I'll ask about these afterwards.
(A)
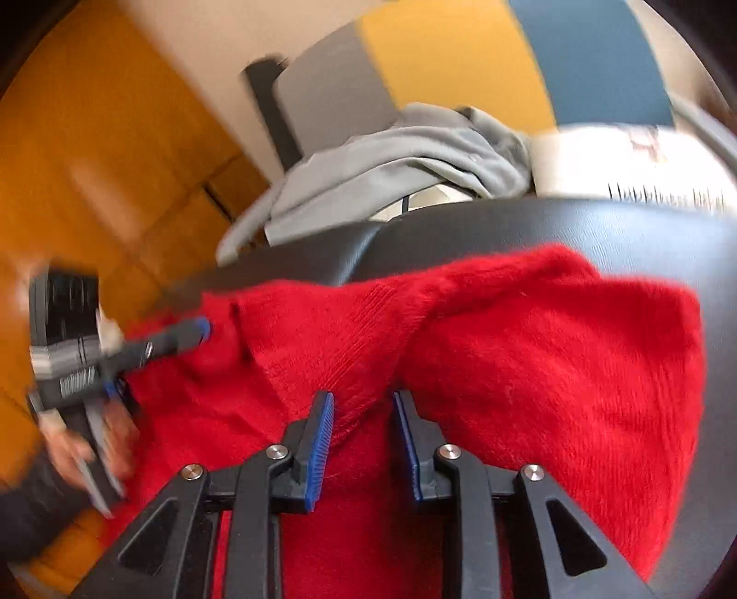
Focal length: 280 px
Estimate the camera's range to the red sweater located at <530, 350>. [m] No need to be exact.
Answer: The estimated depth of the red sweater located at <530, 350> from the camera is 0.10 m.
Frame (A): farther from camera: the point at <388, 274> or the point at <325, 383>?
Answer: In terms of distance to the camera, between the point at <388, 274> and the point at <325, 383> the larger belongs to the point at <388, 274>.
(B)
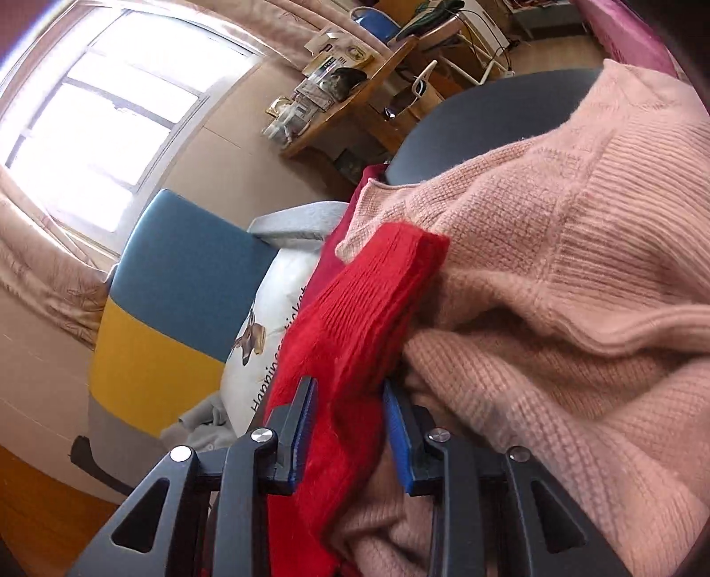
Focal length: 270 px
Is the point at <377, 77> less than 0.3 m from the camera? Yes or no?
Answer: No.
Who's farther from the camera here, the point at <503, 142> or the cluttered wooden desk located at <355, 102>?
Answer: Of the pair the point at <503, 142> and the cluttered wooden desk located at <355, 102>, the one farther out is the cluttered wooden desk located at <355, 102>.
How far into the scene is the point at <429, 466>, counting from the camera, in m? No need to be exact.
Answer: The depth of the point at <429, 466> is 0.06 m.
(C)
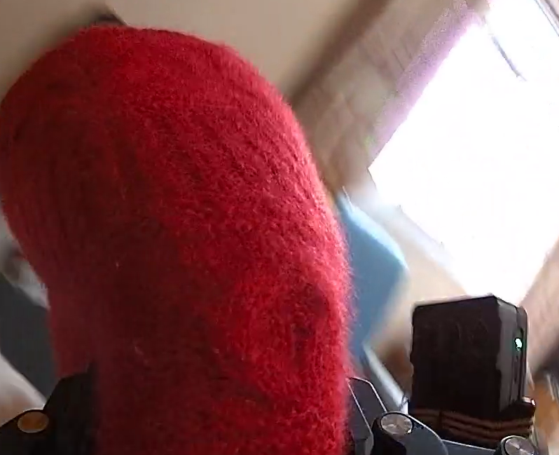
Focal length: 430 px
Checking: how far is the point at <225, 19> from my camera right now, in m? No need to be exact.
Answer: The point at <225, 19> lies at roughly 1.26 m from the camera.
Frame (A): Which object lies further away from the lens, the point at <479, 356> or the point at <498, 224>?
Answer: Measured from the camera, the farther of the point at <479, 356> and the point at <498, 224> is the point at <498, 224>.
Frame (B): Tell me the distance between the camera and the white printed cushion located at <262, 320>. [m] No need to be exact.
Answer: The distance from the camera to the white printed cushion located at <262, 320> comes out to 0.55 m.
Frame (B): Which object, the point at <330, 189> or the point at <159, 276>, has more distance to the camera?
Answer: Between the point at <330, 189> and the point at <159, 276>, the one lying at greater depth is the point at <330, 189>.
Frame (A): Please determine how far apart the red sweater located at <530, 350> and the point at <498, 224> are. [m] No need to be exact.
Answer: As the crow flies, the red sweater located at <530, 350> to the point at <498, 224> is 0.13 m.
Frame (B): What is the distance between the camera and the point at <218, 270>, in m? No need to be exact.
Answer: Relative to the camera, the point at <218, 270> sits at a depth of 0.70 m.
